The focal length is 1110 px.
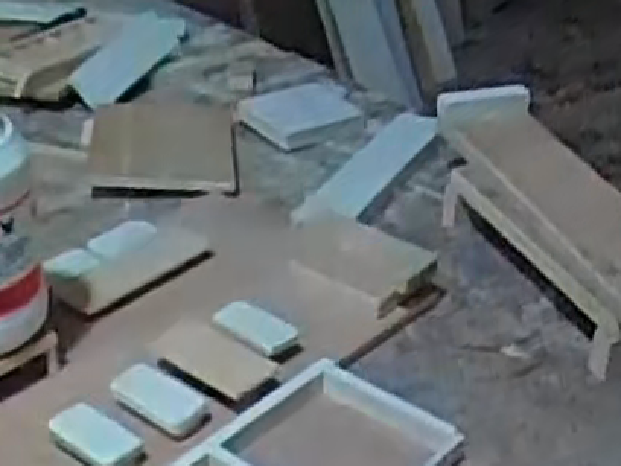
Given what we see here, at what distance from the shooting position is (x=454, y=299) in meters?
0.885

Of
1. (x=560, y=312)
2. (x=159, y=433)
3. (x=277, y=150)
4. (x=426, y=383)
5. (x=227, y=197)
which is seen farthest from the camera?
(x=277, y=150)

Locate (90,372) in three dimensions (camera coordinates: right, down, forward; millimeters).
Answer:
(-148, 94, 749)

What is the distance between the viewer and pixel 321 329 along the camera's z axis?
2.658 ft

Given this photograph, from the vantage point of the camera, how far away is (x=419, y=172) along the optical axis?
1073 mm

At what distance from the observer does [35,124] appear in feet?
4.142

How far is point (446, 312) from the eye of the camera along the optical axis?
34.31 inches

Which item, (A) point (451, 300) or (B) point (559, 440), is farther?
(A) point (451, 300)

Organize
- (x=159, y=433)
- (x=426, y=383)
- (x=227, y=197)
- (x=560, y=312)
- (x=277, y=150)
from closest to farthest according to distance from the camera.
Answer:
(x=159, y=433) → (x=426, y=383) → (x=560, y=312) → (x=227, y=197) → (x=277, y=150)

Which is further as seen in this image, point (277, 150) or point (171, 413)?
point (277, 150)

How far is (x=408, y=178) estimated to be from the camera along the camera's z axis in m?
1.056

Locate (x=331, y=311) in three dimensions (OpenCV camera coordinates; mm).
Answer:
(15, 59, 833)

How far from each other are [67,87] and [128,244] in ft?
1.222

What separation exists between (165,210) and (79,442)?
349 mm

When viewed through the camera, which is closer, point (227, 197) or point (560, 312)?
point (560, 312)

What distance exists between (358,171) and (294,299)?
0.244m

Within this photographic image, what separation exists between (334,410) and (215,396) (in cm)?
7.9

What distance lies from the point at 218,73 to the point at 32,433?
73.0cm

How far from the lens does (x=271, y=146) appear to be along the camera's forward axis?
112.3cm

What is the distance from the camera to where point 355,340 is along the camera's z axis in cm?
82.4

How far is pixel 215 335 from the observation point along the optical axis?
78.5cm

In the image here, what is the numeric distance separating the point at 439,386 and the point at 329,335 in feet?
0.287

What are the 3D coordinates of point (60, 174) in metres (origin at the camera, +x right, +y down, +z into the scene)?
(-0.239, -0.056, 1.061)
